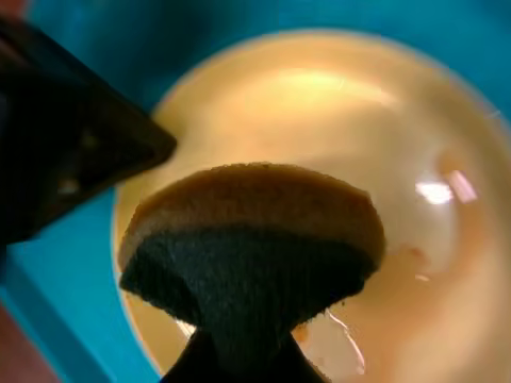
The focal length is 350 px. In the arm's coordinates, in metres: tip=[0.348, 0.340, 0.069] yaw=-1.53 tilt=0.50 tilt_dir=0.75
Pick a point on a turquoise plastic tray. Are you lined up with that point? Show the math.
Turquoise plastic tray: pixel (506, 42)
Where the gripper would land: (295, 255)
Error right in the picture ≈ 0.082 m
Error up in the picture ≈ 0.090 m
Picture right, in the arm's axes = (cos(yaw), sin(yaw)) = (cos(-1.53), sin(-1.53)) = (0.041, -0.999)
Picture up, in the arm's axes = (-sin(yaw), cos(yaw)) = (0.999, 0.041)
Move = error right · picture right + error up · picture up = 0.082 · (0.041, -0.999) + 0.090 · (0.999, 0.041) = (0.093, -0.078) m
Goal = tip + move = (0.348, 0.340) + (0.093, -0.078) = (0.441, 0.262) m
Length of the move = √(0.093² + (-0.078)²) = 0.121 m
Lined up (within 0.02 m)? 0.121 ≥ 0.02, so no
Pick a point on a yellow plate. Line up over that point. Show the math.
Yellow plate: pixel (324, 100)
Where the gripper would land: (295, 255)
Error right in the picture ≈ 0.013 m
Error up in the picture ≈ 0.072 m
Picture right, in the arm's axes = (cos(yaw), sin(yaw)) = (cos(-1.53), sin(-1.53)) = (0.041, -0.999)
Picture up, in the arm's axes = (-sin(yaw), cos(yaw)) = (0.999, 0.041)
Move = error right · picture right + error up · picture up = 0.013 · (0.041, -0.999) + 0.072 · (0.999, 0.041) = (0.072, -0.010) m
Goal = tip + move = (0.348, 0.340) + (0.072, -0.010) = (0.420, 0.330) m
Length of the move = √(0.072² + (-0.010)²) = 0.073 m
Lined up already (within 0.02 m)? 0.073 ≥ 0.02, so no
